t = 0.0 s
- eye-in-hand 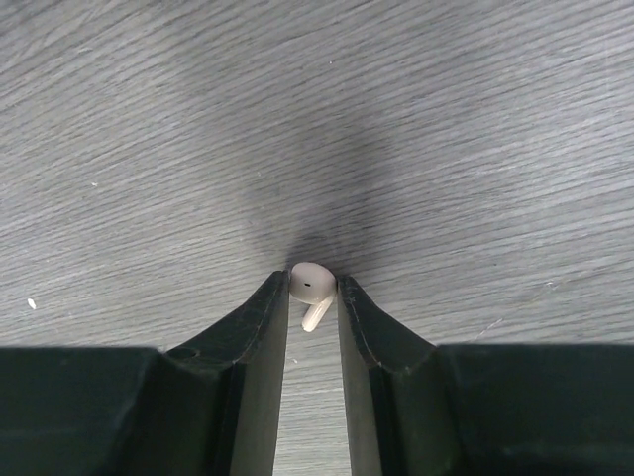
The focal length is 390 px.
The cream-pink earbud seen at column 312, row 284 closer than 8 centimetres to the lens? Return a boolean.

false

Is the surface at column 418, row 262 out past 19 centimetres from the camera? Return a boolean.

false

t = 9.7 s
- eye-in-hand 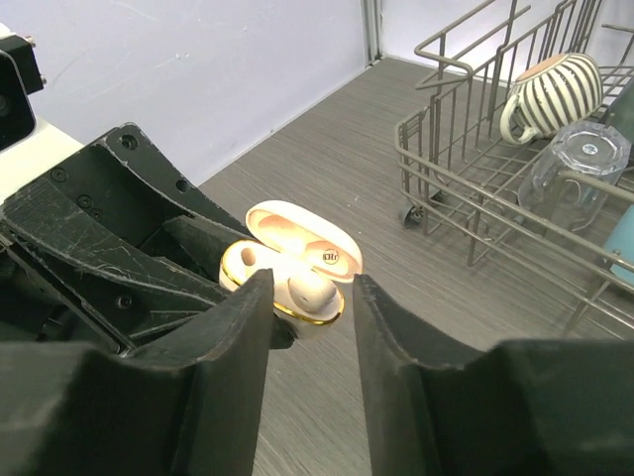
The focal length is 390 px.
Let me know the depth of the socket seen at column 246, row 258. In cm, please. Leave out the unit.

16.2

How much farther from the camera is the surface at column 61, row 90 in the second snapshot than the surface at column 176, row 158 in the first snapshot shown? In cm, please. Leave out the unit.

38.2

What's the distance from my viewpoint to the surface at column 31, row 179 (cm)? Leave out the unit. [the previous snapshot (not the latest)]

15.9

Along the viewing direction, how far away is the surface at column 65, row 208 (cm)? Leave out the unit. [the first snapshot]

16.2

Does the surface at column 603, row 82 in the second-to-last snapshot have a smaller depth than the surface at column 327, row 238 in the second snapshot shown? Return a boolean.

true

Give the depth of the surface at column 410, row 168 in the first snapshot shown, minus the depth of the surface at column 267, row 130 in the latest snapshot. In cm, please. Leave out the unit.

-67.3

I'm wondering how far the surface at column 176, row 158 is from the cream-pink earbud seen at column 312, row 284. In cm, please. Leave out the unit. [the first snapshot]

6.9

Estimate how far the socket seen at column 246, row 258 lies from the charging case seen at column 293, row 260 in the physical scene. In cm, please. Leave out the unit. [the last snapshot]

2.0

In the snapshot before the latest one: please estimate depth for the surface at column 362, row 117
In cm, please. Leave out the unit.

12.5

